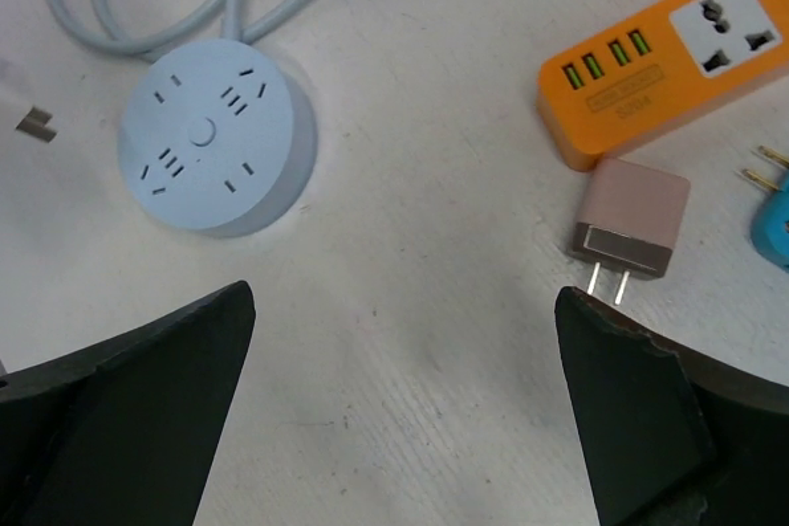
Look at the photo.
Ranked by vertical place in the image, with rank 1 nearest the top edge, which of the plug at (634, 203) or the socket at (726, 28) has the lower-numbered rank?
the socket
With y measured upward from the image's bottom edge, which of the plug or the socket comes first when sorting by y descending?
the socket
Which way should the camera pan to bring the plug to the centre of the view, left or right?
right
